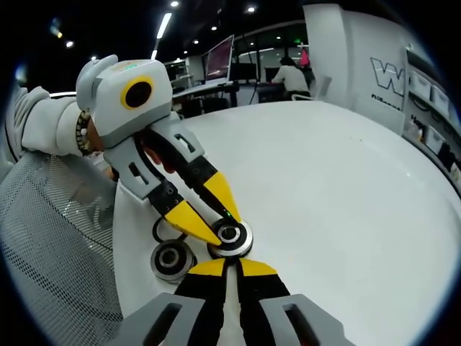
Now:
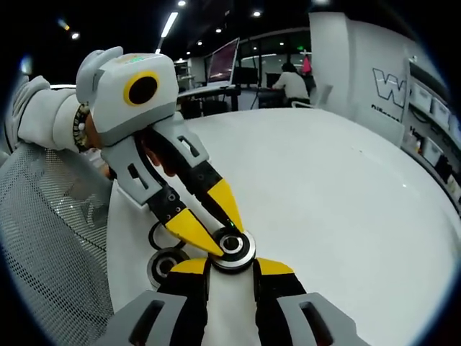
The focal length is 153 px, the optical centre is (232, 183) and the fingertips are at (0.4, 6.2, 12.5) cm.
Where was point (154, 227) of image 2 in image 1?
[157, 222]
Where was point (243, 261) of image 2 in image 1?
[240, 250]
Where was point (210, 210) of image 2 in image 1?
[208, 202]
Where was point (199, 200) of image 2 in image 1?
[197, 193]
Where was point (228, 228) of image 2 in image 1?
[226, 218]
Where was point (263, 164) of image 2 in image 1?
[260, 157]
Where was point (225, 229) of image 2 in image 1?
[223, 220]
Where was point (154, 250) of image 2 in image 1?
[157, 243]
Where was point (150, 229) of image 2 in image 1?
[153, 224]
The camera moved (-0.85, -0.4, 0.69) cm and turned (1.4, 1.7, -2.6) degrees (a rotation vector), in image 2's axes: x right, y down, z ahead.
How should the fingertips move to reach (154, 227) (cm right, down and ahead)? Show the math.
In image 1: (157, 222)
Lens distortion: too large to triangulate
Depth ≈ 15.5 cm
Right of the camera ≈ -9.0 cm
Down from the camera ≈ 5.1 cm
From the fingertips = (right, down, depth) - fingertips = (-9.0, 5.1, 15.5) - (0.4, 6.2, 12.5) = (-9.4, -1.1, 3.0) cm
Is that point where the fingertips would close? no
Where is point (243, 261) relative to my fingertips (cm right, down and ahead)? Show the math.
In image 1: (240, 250)
Lens distortion: small
With the camera's turn undone = (240, 250) rotated by (-1.4, -1.7, 2.6) degrees = (232, 255)
Disparity in x = 232 - 243 = -11 px
Pixels from centre = 232 - 232 = 0 px
Depth = (focal length * move right - pixels from centre * move ahead) / disparity = (153 * (-0.85) - 0 * 0.69) / (-11) = (-130.05 - 0) / (-11) = -130.05 / (-11) = 11.8 cm
Right of the camera ≈ 0.9 cm
Down from the camera ≈ 6.7 cm
From the fingertips = (right, down, depth) - fingertips = (0.9, 6.7, 11.8) - (0.4, 6.2, 12.5) = (0.5, 0.5, -0.7) cm
Is that point where the fingertips would close? yes
